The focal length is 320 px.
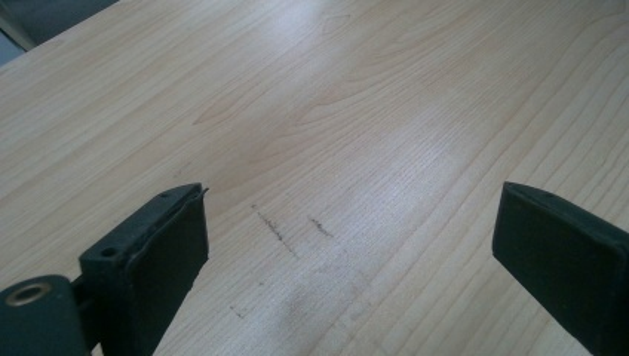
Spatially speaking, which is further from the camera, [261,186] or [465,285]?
[261,186]

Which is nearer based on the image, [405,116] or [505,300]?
[505,300]

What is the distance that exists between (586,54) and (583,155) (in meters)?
0.089

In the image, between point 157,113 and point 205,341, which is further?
point 157,113

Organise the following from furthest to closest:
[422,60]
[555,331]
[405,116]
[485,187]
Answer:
[422,60]
[405,116]
[485,187]
[555,331]

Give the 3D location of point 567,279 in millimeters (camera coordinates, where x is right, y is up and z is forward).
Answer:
(47, -19, 60)

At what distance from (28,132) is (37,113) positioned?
0.059ft

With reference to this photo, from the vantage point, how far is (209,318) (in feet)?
0.549

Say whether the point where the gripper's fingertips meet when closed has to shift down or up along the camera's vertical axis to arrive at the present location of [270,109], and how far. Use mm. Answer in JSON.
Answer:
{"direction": "up", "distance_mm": 56}

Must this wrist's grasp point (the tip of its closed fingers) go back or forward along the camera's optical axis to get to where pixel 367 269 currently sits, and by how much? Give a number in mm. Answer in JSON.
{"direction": "forward", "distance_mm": 59}

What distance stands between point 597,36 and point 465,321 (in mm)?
234

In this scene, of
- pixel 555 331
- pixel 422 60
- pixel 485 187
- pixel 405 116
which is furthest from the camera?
pixel 422 60

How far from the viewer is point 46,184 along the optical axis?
0.215 meters

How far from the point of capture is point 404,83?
0.230m

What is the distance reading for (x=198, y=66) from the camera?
10.04 inches

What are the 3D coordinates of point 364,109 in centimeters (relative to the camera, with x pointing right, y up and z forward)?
(3.4, 4.8, 22.2)

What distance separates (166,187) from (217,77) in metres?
0.095

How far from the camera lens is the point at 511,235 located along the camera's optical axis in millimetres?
75

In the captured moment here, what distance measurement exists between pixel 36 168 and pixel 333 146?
0.206 meters

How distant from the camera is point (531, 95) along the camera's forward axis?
8.51 inches

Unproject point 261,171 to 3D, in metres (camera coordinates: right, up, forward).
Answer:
(-0.034, 0.004, 0.206)

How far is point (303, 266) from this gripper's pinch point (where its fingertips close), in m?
0.076

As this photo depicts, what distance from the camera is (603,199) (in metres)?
0.179

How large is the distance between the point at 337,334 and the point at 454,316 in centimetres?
5.9

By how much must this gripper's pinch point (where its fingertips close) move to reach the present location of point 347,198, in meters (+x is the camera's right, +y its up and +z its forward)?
(0.010, -0.004, 0.079)

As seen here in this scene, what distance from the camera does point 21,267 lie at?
7.42 inches

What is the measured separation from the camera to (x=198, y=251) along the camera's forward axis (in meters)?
0.088
